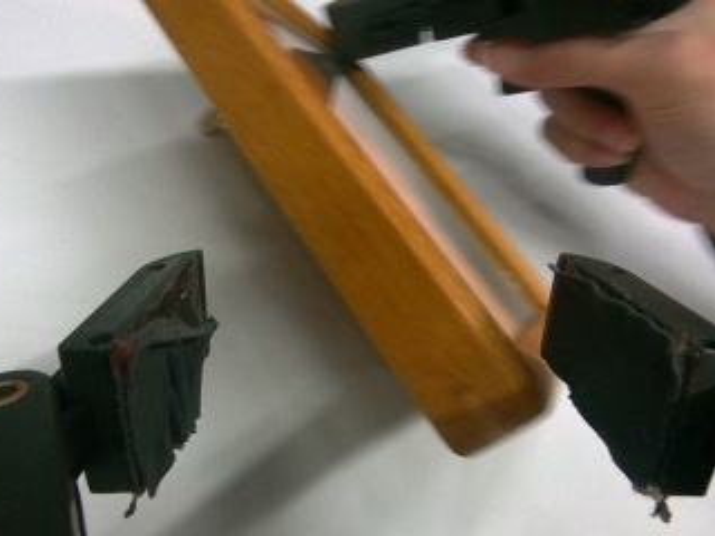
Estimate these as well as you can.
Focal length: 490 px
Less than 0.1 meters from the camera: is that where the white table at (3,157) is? no
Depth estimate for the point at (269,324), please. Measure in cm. ~16.2 centimeters
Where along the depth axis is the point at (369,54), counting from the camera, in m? ~0.194 meters
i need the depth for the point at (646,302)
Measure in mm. ~80 millimeters
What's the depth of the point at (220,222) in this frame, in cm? ~18.0 centimeters
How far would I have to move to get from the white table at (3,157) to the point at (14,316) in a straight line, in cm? ~6.4 centimeters
